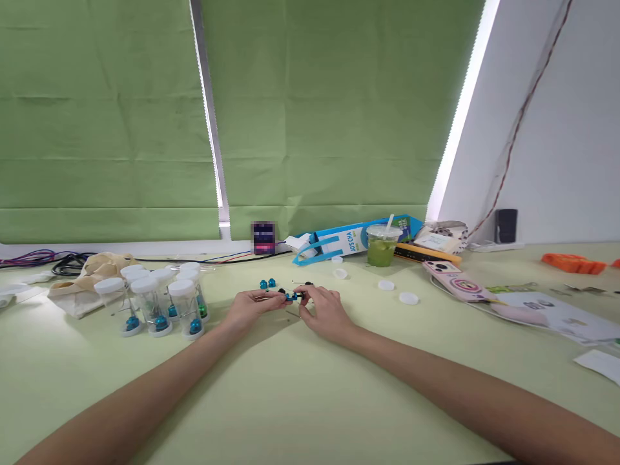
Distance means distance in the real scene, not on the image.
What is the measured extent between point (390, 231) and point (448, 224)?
29.5 cm

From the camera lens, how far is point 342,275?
555 millimetres

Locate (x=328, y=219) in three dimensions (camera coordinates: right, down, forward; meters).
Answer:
(0.058, -0.058, 0.687)

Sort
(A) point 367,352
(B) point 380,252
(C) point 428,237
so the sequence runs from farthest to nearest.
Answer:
(C) point 428,237 > (B) point 380,252 > (A) point 367,352

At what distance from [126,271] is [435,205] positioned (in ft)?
2.944

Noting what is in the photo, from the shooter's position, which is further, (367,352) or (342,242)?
(342,242)

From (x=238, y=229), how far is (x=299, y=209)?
0.225 m

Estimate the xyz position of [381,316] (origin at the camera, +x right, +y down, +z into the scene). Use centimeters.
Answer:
(13.7, 21.9, 41.4)

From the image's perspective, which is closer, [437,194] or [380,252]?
[380,252]

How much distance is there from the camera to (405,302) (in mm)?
457

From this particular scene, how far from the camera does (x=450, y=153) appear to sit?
665mm

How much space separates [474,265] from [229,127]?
92.8cm

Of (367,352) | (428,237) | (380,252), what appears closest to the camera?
(367,352)

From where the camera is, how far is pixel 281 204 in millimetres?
668

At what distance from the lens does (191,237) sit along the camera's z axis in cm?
65.9

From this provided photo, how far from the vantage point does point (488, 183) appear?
739 millimetres

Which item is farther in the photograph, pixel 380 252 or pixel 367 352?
pixel 380 252

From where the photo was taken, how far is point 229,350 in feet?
0.970

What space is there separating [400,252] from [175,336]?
651 mm

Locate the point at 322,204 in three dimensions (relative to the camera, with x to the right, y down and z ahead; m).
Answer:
(0.039, -0.119, 0.660)

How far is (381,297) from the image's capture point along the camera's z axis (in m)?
0.474

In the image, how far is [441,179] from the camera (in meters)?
0.703

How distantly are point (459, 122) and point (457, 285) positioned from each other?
0.601 metres
